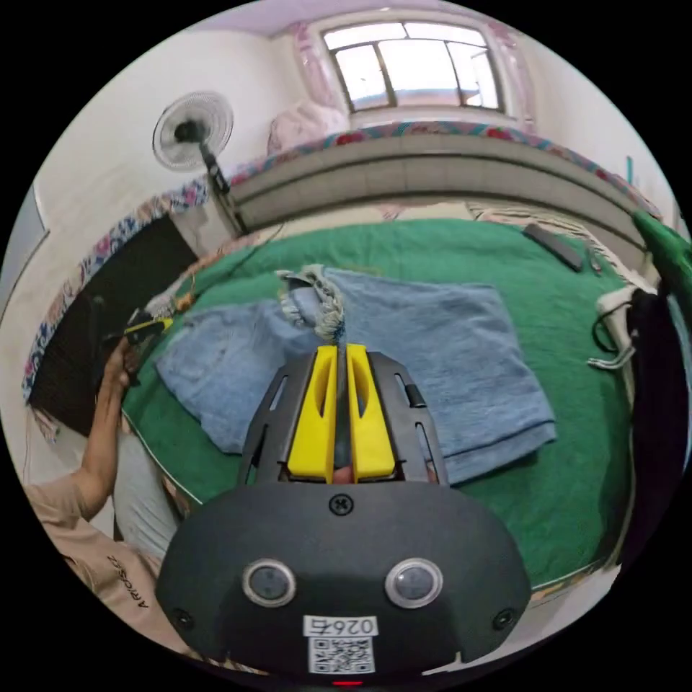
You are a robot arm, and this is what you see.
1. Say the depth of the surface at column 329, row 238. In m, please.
0.639 metres
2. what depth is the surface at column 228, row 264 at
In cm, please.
83.4 centimetres
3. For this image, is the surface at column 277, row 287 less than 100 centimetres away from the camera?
yes
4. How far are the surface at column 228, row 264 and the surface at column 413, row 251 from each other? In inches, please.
33.5 inches
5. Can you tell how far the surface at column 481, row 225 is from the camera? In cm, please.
47.4 centimetres
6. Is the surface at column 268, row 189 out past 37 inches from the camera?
yes
